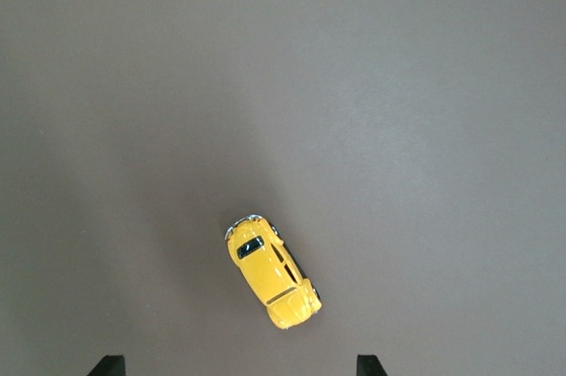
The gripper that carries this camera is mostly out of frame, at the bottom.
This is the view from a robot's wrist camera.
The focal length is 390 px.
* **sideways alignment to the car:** 0.6 inches to the right.
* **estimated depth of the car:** 13.0 inches.
